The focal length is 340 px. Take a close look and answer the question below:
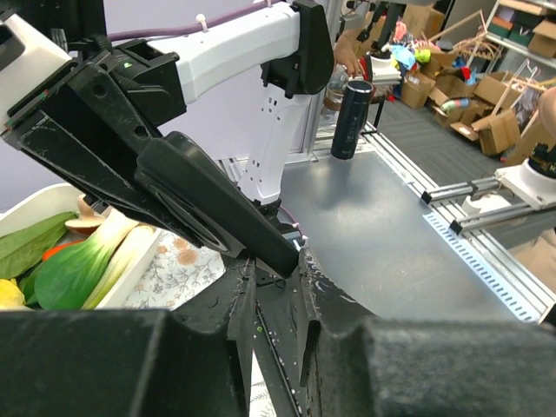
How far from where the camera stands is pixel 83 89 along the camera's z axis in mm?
190

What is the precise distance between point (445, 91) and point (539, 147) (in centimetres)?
271.3

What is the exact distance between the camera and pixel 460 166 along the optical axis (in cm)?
255.5

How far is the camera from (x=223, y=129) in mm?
865

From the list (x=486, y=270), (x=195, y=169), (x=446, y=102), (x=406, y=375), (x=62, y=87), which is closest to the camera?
(x=406, y=375)

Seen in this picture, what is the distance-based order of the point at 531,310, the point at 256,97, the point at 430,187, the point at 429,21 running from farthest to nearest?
the point at 429,21 > the point at 430,187 > the point at 256,97 > the point at 531,310

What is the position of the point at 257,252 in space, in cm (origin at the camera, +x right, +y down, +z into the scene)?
(-0.8, 1.6, 13.3)

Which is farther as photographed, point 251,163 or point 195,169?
point 251,163

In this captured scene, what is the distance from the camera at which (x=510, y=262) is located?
749mm

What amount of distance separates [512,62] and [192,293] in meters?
4.07

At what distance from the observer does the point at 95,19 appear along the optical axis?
259 mm

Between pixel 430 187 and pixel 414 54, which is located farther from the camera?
pixel 414 54

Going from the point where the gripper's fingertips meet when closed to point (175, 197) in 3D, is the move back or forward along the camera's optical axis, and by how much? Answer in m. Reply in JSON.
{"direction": "back", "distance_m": 0.021}

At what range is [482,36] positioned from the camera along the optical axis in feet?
11.64

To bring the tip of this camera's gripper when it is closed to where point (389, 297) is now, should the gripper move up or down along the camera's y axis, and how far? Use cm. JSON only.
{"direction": "down", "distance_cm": 14.6}

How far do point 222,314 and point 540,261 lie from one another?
95.1 cm

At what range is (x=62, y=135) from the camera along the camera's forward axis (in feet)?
0.63

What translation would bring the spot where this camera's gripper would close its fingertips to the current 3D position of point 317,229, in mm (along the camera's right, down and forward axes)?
(88, 22, 618)

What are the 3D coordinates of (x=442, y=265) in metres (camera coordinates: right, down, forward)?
(0.351, 0.116, 0.724)

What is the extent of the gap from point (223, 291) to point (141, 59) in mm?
290

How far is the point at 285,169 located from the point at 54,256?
1.859 feet

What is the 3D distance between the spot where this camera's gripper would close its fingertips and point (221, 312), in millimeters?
72

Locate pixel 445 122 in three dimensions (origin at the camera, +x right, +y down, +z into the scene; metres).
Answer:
(1.479, -0.799, 2.997)

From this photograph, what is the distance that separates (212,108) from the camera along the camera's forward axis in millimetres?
814

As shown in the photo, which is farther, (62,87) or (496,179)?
(496,179)

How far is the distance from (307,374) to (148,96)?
0.927 feet

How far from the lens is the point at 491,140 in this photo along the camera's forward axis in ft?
8.79
